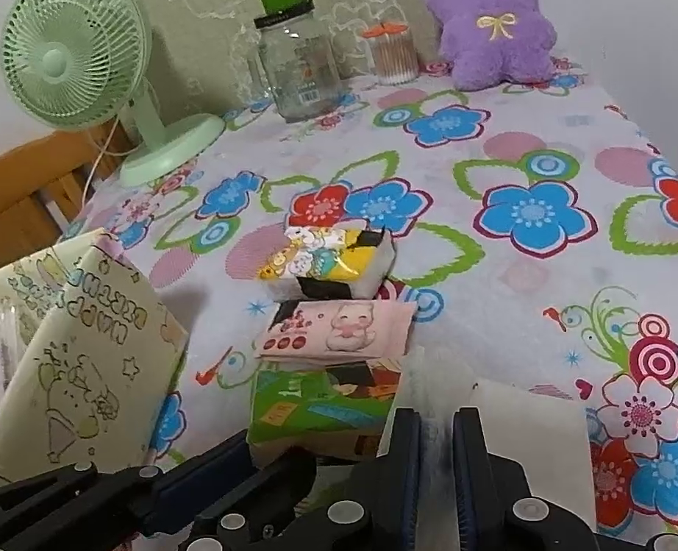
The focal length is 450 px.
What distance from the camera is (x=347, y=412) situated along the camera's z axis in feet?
0.468

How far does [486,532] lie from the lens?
6.7cm

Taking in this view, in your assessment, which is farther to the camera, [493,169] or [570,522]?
[493,169]

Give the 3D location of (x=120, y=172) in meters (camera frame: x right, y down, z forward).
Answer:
(-0.329, -0.153, 0.609)

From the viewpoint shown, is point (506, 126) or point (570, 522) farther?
point (506, 126)

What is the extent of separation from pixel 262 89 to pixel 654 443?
671mm

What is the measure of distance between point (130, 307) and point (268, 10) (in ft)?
1.258

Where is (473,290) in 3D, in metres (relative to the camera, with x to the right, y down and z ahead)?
(0.075, 0.008, 0.245)

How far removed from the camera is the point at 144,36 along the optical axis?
433 millimetres

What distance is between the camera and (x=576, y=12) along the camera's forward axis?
1.618 feet

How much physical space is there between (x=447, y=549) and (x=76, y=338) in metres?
0.191

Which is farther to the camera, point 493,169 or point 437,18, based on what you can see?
point 437,18

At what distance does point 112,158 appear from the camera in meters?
0.710

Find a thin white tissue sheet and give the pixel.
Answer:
(533, 445)

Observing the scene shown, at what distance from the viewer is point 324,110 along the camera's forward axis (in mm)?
523

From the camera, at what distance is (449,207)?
0.310 meters

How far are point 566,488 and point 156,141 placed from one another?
0.633 m

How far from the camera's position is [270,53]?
0.480 meters
